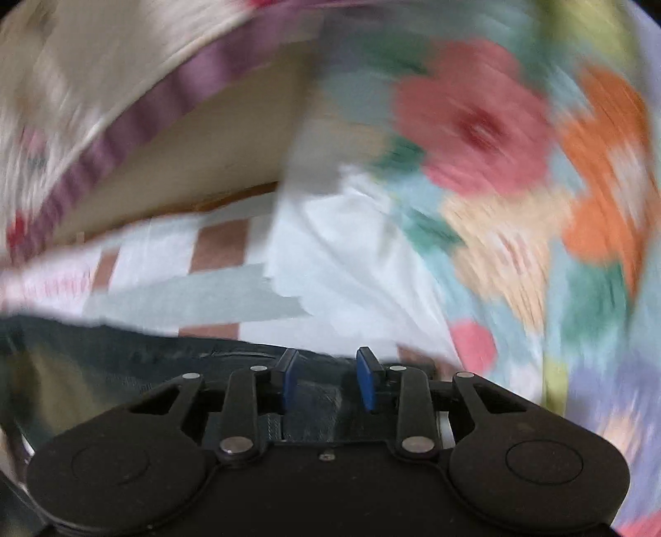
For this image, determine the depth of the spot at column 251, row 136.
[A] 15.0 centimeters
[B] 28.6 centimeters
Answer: [B] 28.6 centimeters
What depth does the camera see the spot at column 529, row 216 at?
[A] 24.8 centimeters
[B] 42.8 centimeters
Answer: [A] 24.8 centimeters
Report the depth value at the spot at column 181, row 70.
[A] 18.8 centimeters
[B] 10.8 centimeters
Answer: [A] 18.8 centimeters
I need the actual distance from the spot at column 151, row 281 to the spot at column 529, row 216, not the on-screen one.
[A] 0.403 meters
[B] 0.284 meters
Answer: [A] 0.403 meters
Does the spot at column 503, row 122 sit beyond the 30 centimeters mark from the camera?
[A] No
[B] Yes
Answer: [A] No
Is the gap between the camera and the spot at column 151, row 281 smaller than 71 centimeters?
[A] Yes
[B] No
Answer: [A] Yes
